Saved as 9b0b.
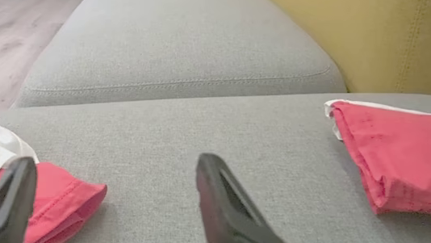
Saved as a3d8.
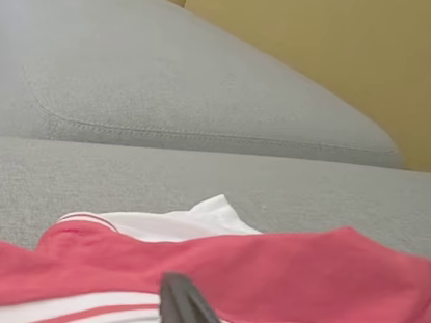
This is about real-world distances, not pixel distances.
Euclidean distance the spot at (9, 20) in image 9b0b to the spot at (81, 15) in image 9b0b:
1.843 m
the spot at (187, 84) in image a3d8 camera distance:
0.732 m
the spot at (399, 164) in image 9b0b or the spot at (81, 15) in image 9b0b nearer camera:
The spot at (399, 164) in image 9b0b
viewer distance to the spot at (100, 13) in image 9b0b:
0.921 m
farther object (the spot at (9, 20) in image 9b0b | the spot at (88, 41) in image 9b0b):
The spot at (9, 20) in image 9b0b
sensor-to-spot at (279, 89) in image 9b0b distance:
0.663 m
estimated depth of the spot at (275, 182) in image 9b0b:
0.335 m
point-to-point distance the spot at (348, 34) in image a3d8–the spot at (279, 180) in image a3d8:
0.656 m
